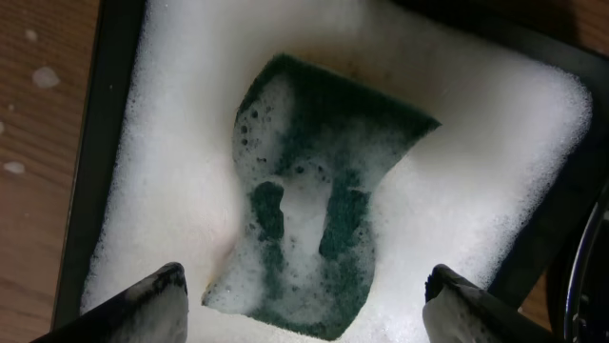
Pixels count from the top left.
The scene depth at the green sponge at column 314, row 210 is 12 cm.
The z-distance from the camera to point column 160, row 189 is 15 cm.
When point column 296, row 34 and point column 495, row 289 are compared by camera distance, the farther is point column 495, row 289.
The range from the camera to point column 394, row 44 is 13 cm.
Point column 33, row 71 lies at roughly 14 cm from the camera.
Point column 343, row 227 has a depth from the camera of 13 cm.
The depth of point column 470, row 50 is 13 cm.
